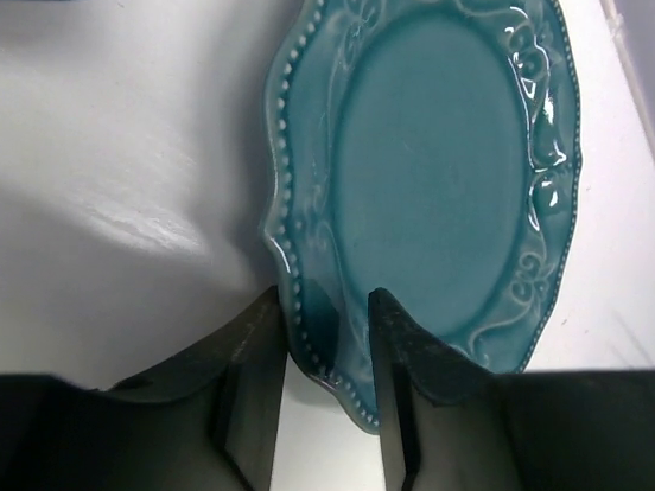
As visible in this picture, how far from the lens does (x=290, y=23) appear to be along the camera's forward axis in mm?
142

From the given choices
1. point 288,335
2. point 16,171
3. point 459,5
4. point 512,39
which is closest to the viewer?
point 16,171

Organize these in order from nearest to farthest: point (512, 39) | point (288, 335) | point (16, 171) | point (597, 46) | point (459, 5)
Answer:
point (16, 171)
point (288, 335)
point (459, 5)
point (512, 39)
point (597, 46)

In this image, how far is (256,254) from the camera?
142 millimetres

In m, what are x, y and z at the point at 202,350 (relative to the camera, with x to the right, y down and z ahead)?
(-0.026, 0.021, 0.096)

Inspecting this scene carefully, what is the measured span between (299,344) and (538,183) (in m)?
0.155

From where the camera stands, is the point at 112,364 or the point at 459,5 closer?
the point at 112,364

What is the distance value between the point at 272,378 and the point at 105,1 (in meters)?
0.099

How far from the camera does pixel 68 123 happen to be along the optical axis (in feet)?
0.350

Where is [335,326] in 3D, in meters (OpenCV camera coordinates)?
(0.002, 0.024, 0.137)

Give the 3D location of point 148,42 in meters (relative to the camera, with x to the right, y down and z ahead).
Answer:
(-0.044, -0.050, 0.116)

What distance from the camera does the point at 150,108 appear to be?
11.8cm

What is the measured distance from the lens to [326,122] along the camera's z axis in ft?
0.425

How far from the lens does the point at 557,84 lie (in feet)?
0.685

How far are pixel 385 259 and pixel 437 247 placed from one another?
30mm

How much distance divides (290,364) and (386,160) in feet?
0.251

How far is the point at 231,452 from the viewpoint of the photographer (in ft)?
0.257

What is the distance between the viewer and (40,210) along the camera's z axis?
4.14 inches

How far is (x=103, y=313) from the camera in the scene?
0.116 m

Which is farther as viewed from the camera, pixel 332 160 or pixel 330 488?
pixel 330 488

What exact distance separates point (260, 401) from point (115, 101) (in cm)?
7.8

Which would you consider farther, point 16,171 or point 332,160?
point 332,160

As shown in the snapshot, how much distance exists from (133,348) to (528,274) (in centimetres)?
17.9
